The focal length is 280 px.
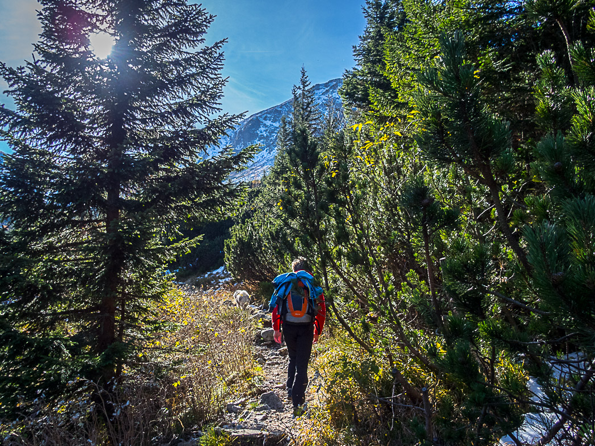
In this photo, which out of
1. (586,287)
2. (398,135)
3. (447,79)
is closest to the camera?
(586,287)

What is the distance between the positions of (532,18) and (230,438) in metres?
4.20

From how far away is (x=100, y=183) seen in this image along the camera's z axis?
12.3ft

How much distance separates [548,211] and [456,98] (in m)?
0.66

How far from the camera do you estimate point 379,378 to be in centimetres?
307

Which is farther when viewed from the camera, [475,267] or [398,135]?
[398,135]

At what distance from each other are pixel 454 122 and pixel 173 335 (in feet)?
18.6

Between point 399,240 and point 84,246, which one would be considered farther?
point 84,246

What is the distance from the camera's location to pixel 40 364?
286cm

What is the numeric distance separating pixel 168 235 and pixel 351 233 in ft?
9.72

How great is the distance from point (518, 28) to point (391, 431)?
4537 mm

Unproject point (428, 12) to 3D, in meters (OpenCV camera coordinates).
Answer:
(1.65, -2.66, 3.62)

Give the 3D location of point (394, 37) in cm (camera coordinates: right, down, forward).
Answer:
(166, -321, 493)

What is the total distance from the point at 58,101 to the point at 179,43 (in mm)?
2214

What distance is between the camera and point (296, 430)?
3.05m

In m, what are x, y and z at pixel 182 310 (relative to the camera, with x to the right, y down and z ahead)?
(-2.57, 1.96, 6.13)

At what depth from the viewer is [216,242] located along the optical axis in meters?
17.5

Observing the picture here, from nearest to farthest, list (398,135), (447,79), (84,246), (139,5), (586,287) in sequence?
(586,287), (447,79), (398,135), (84,246), (139,5)

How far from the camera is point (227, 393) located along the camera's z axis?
4198mm

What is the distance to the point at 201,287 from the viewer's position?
12.5 metres

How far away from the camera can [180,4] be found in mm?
4649

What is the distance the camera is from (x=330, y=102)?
15.6m

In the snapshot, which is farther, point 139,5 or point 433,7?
point 139,5
